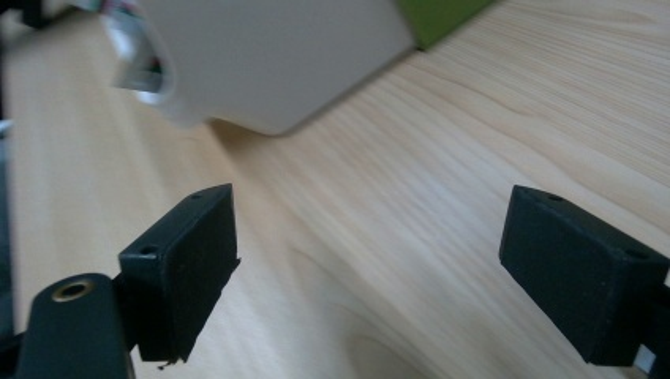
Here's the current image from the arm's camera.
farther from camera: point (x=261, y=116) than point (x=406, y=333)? Yes.
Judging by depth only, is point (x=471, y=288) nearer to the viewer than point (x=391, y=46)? Yes.
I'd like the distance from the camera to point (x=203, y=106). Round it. 15 cm.
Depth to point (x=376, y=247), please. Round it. 15 cm.
